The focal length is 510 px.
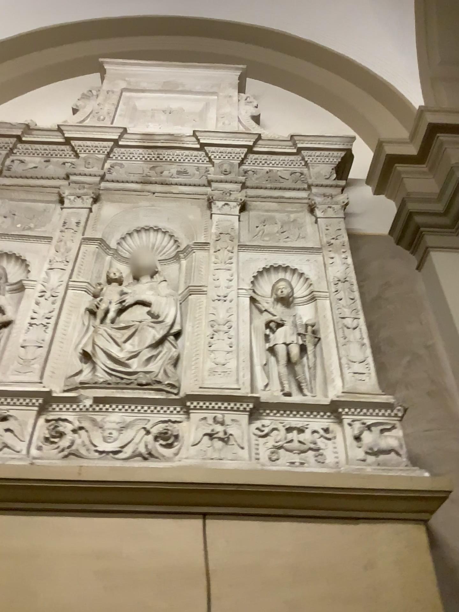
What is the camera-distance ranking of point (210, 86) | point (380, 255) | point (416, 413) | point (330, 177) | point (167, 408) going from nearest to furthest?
point (167, 408)
point (416, 413)
point (380, 255)
point (330, 177)
point (210, 86)

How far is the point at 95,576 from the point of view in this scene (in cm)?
153

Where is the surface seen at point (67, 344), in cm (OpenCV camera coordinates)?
(-69, 17, 216)

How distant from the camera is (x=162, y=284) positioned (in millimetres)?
2447

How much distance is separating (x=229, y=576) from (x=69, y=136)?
8.29 ft

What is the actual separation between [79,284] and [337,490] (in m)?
1.46

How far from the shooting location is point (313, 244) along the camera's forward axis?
2639 mm

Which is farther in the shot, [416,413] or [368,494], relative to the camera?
[416,413]

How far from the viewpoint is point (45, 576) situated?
5.01ft

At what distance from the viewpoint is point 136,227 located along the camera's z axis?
271 cm

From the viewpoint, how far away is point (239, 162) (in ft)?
9.92

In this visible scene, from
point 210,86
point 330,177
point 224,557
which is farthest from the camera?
point 210,86

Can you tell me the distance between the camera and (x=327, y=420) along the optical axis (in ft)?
6.34

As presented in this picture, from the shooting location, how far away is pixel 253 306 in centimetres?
238

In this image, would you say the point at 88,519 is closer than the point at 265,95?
Yes

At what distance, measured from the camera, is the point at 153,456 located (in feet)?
5.91

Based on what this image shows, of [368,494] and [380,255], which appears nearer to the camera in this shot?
[368,494]

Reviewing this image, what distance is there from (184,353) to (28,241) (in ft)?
3.52

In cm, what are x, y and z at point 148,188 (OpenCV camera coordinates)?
(-46, -65, 288)

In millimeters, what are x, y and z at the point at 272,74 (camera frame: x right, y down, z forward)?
(327, -1790, 3963)

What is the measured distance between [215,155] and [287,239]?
770 mm

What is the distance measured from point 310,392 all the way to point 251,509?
0.61 meters

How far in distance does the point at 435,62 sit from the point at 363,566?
10.3ft
